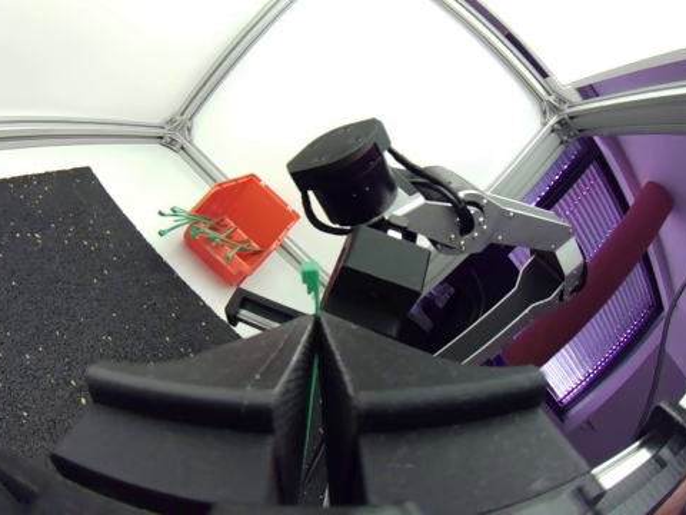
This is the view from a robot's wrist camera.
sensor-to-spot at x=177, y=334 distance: 0.36 metres
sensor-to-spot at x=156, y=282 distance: 0.39 metres
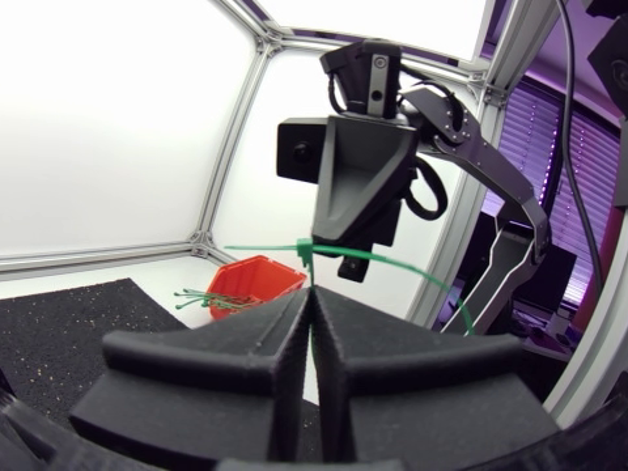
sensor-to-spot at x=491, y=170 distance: 0.29 metres
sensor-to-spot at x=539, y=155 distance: 1.98 metres
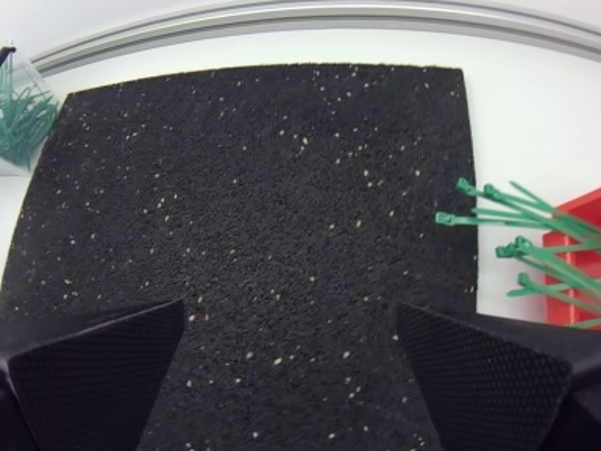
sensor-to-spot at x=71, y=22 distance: 0.48 metres
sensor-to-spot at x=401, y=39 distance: 0.40 metres
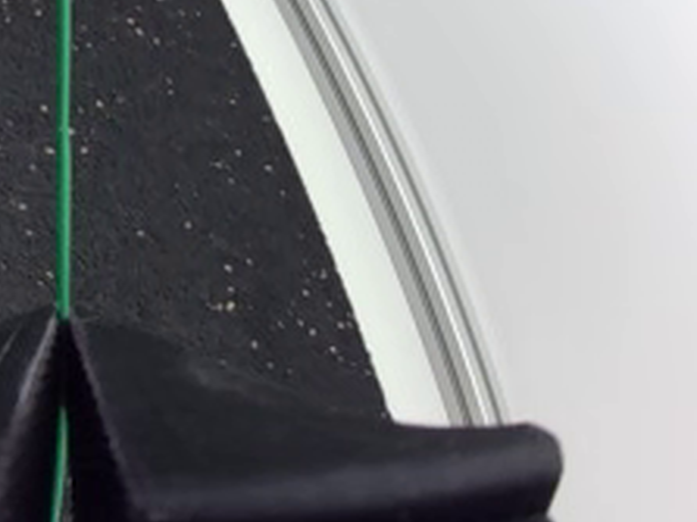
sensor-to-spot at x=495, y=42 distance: 0.58 metres
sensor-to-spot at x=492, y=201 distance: 0.62 metres
